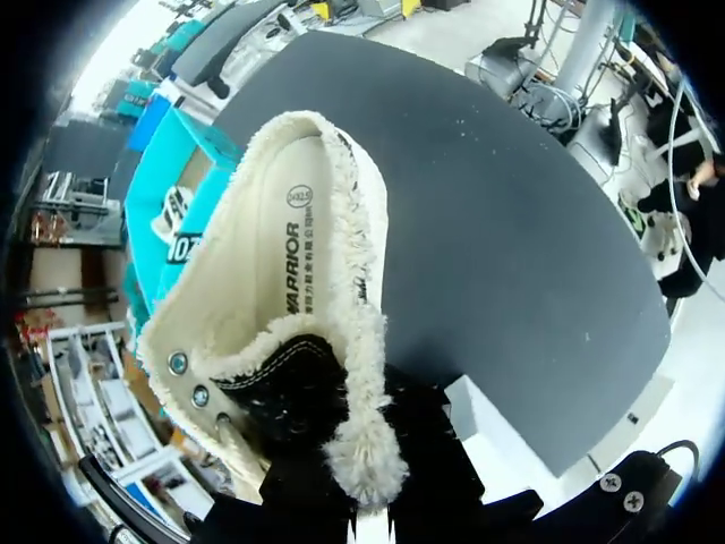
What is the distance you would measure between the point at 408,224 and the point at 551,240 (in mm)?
211

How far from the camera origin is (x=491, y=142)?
0.924 ft

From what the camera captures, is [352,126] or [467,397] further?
[352,126]

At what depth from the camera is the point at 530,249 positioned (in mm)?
273

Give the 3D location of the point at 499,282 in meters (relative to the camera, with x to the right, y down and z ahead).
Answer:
(0.174, 0.006, 0.288)

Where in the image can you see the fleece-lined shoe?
[289, 262]

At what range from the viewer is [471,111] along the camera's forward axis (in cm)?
28.6

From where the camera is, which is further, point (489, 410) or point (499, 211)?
point (499, 211)

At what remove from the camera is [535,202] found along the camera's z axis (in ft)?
0.881

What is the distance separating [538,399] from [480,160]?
37.1 cm

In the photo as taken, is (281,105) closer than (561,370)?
No

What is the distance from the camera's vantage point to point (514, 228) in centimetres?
27.9

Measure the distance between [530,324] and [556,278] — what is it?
3.03 inches

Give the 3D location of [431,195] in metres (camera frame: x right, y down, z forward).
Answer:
(0.086, -0.114, 0.310)

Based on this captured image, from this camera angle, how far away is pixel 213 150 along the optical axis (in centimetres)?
25.5

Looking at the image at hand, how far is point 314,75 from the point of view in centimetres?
36.1

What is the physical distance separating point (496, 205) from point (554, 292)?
15.0 centimetres

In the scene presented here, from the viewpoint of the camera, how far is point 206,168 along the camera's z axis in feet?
1.432
